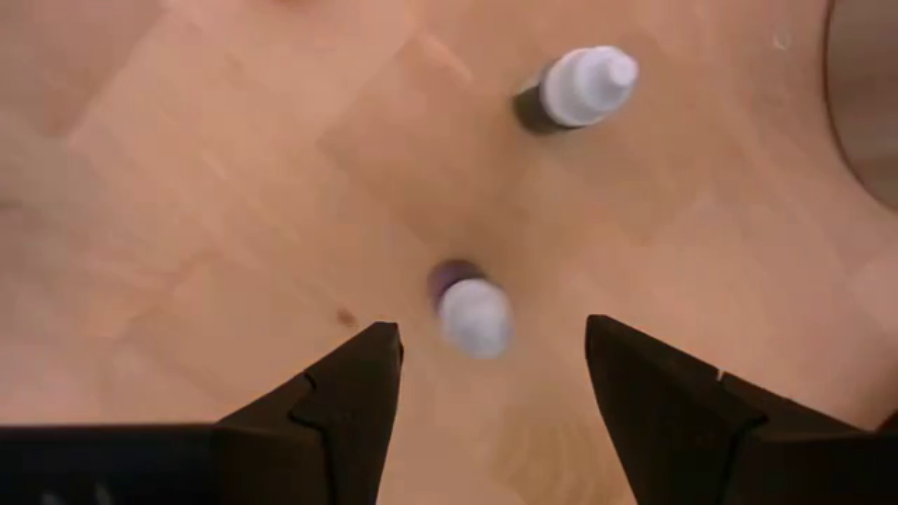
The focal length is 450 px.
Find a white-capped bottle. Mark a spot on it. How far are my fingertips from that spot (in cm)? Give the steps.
Where the fingertips would meet: pixel (494, 332), depth ≈ 10.9 cm
White-capped bottle: pixel (581, 90), depth ≈ 10.0 cm
Forward = object depth − fingertip depth = 10.0 − 10.9 = -0.9 cm
Right of the fingertips ≈ 1.8 cm
Down from the fingertips ≈ -5.5 cm
Total distance = √(forward² + right² + down²) = √((-0.9)² + 1.8² + (-5.5)²) = 5.9 cm
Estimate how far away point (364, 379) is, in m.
0.073
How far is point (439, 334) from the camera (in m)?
0.148
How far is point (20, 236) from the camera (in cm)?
12.6
